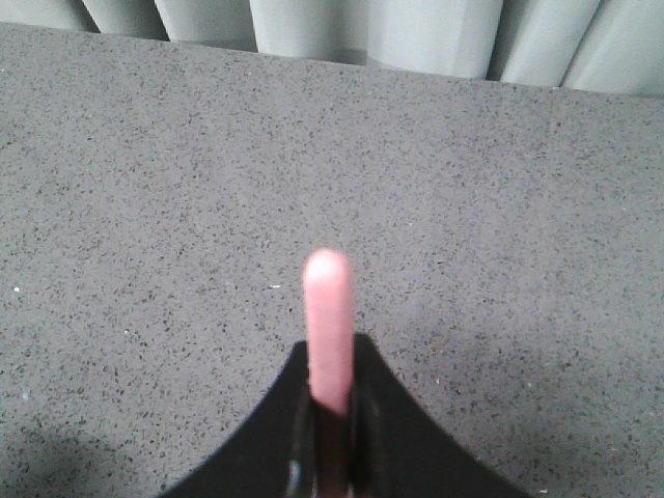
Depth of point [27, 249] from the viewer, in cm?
about 33.7 cm
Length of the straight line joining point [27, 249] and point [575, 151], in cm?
about 37.2 cm
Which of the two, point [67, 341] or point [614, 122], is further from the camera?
point [614, 122]
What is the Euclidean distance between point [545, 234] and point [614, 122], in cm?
about 11.1 cm
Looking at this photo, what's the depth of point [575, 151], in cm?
about 35.2 cm
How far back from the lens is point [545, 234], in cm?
about 32.0 cm
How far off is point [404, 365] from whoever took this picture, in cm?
about 28.4 cm
